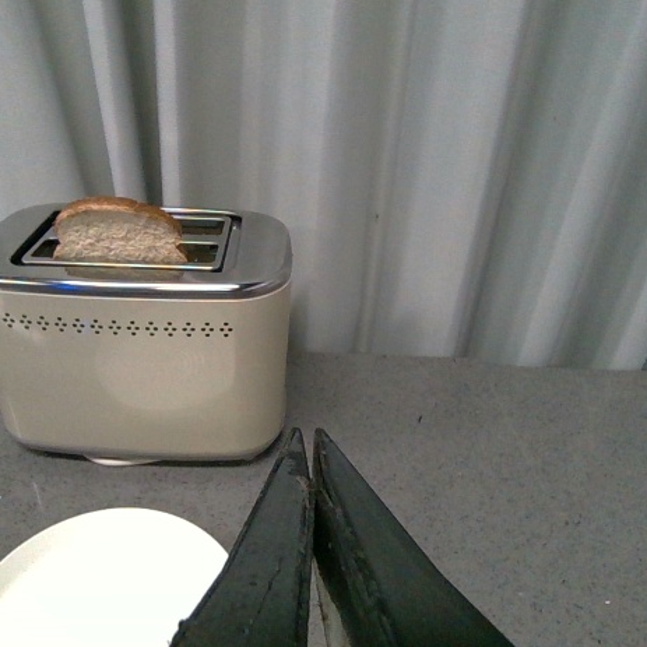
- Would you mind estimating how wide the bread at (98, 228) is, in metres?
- It measures about 0.047 m.
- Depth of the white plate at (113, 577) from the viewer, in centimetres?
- Somewhere near 39.2 cm.
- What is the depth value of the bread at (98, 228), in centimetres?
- I'd estimate 40.5 cm.
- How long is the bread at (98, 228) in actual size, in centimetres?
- close to 9.3 cm
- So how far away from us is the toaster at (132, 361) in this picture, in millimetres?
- Roughly 419 mm.
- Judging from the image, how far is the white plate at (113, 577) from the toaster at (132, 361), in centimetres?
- ~15.4 cm
